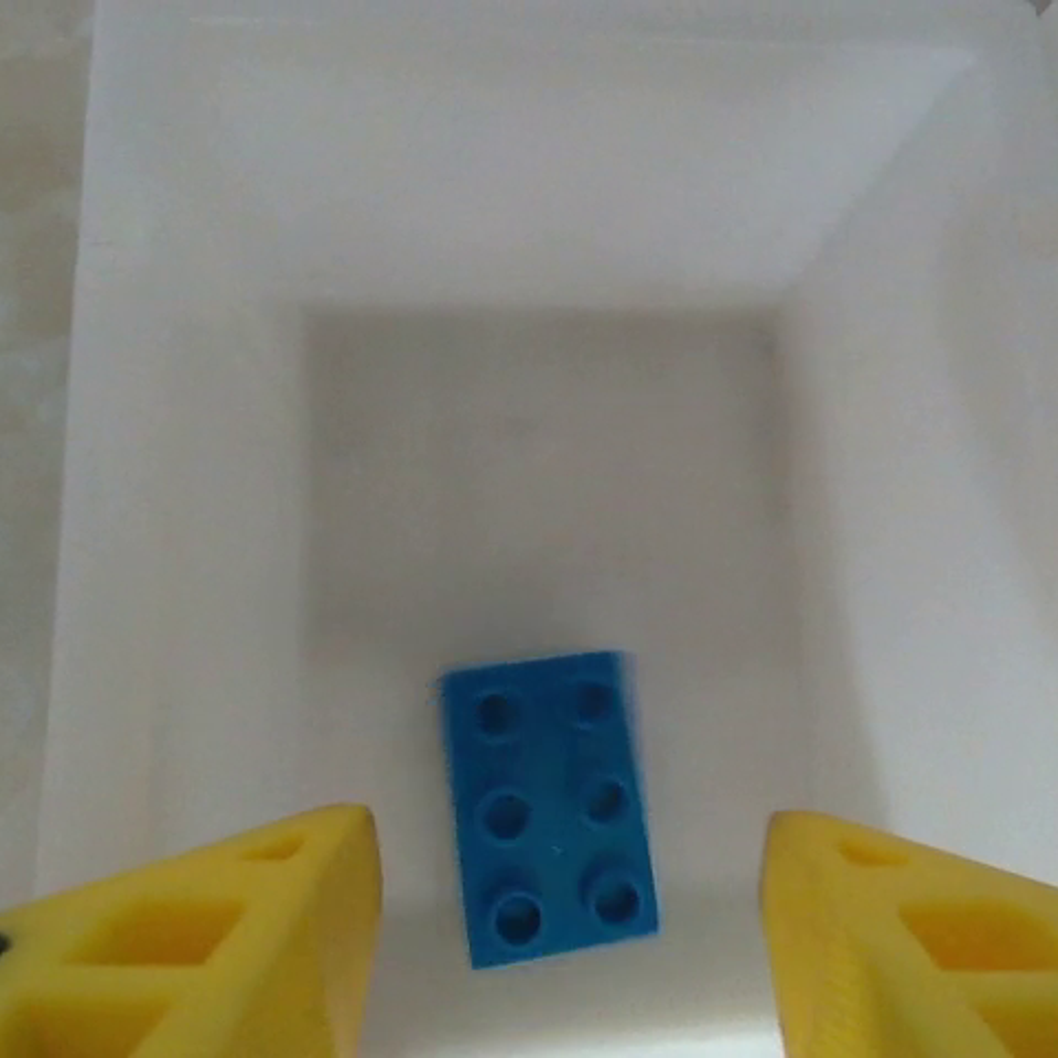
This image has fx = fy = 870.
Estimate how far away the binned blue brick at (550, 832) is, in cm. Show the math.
True size ≈ 4.7 cm
Opposite edges: (529, 660), (566, 951)
Apparent size = √((566 - 529)² + (951 - 660)²) = 293 px
Depth = focal length × true size / apparent size = 870 × 4.7 / 293 = 14.0 cm
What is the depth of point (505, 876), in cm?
13.9
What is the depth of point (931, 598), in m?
0.124
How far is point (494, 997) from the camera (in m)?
0.158
